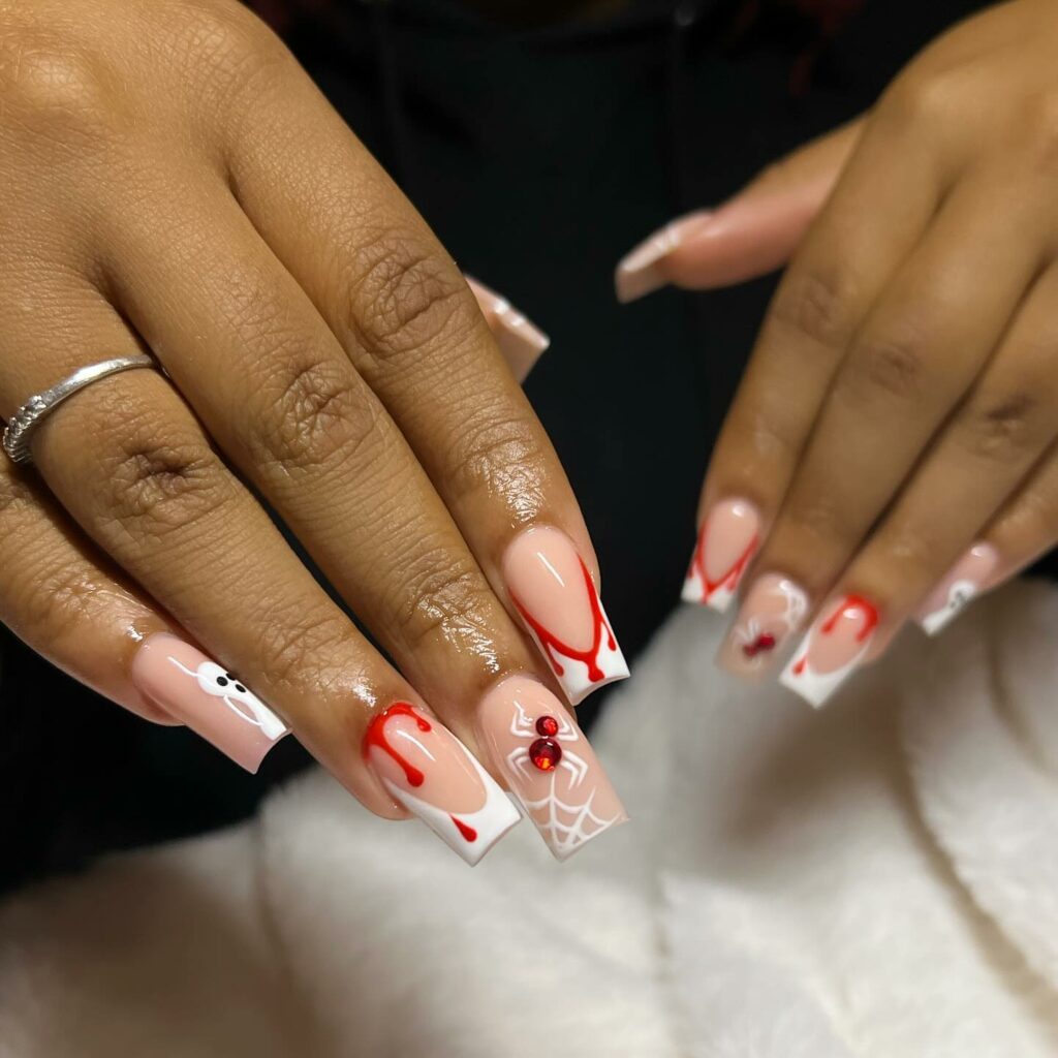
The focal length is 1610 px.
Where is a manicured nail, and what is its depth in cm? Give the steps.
Position in the image: (548, 765)
Endpoints: (499, 685), (592, 837)
Size in the image = √((592 - 499)² + (837 - 685)²) = 178 px
Physical size ≈ 2.2 cm
Depth = focal length · physical size / size in the image = 1610 · 2.2 / 178 = 19.9 cm
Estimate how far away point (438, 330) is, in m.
0.206
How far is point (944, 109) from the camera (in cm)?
23.2
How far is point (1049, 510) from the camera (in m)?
0.236
